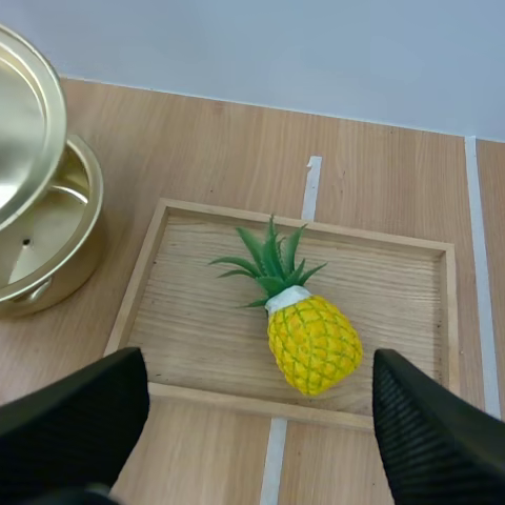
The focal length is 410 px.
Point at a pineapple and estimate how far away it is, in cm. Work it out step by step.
Pixel: (314, 341)
Endpoints: (249, 231), (343, 377)
Apparent span = √((343 − 249)² + (377 − 231)²) = 174 px
Real span ≈ 12.2 cm
Distance = focal length × real span ÷ apparent span = 410 × 12.2 ÷ 174 = 28.7 cm
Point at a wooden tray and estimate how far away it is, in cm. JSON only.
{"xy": [205, 349], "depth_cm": 31.4}
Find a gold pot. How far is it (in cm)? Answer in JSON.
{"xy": [46, 253], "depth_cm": 30.1}
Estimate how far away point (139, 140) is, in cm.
40.9
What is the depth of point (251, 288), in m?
0.339
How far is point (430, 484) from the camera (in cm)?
7.4
